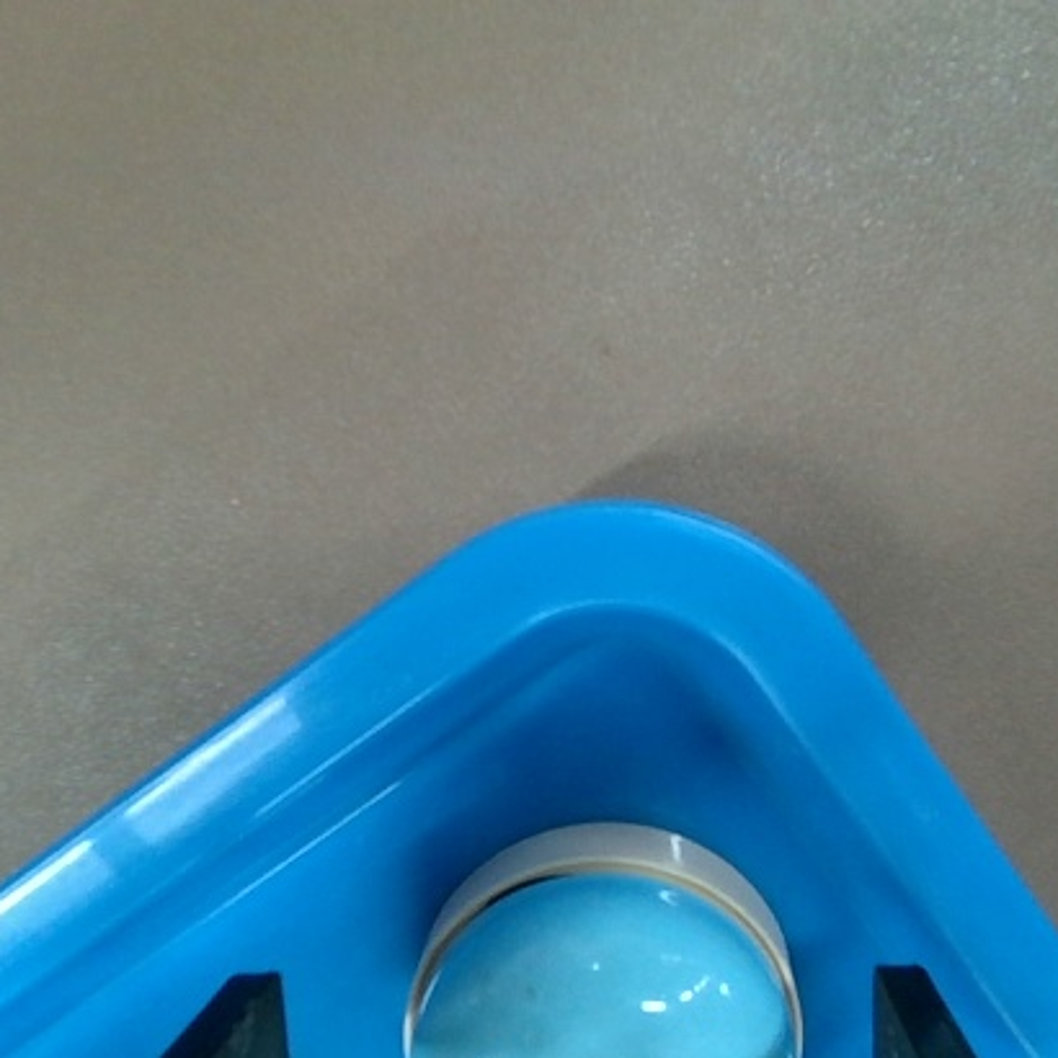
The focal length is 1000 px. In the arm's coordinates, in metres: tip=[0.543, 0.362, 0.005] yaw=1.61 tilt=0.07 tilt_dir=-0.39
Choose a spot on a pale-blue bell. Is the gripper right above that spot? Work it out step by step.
Pale-blue bell: at (602, 1020)
Going straight down, the gripper lands at: (580, 986)
Gap right in the image ≈ 0.005 m
Gap up in the image ≈ 0.008 m, after correcting for the viewing angle (in raw pixels, the point is below the landing spot)
Image right, in the arm's axes = (cos(yaw), sin(yaw)) = (cos(1.61), sin(1.61)) = (-0.039, 0.999)
Image up, in the arm's axes = (-sin(yaw), cos(yaw)) = (-0.999, -0.039)
Move = gap right · image right + gap up · image up = 0.005 · (-0.039, 0.999) + 0.008 · (-0.999, -0.039) = (-0.008, 0.005) m
New position = tip + move = (0.543, 0.362) + (-0.008, 0.005) = (0.535, 0.367) m
Length of the move = √((-0.008)² + 0.005²) = 0.009 m
Lined up (within 0.02 m)? 0.009 < 0.02, so yes
